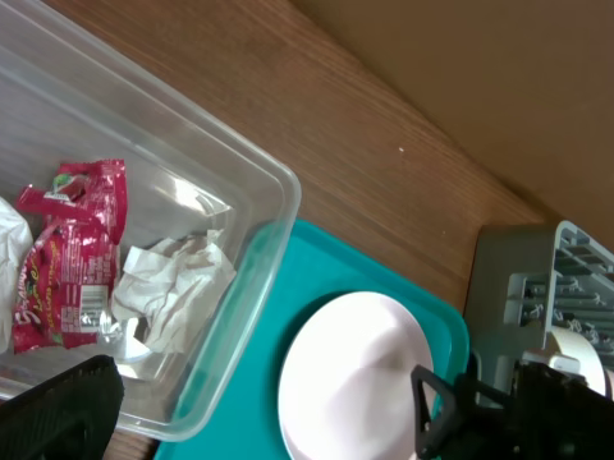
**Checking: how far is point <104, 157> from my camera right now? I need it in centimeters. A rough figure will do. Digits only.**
33

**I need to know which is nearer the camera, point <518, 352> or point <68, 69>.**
point <68, 69>

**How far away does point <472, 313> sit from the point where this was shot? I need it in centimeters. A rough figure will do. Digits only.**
50

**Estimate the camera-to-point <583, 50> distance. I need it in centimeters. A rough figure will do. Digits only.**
36

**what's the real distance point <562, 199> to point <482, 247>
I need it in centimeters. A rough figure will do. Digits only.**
15

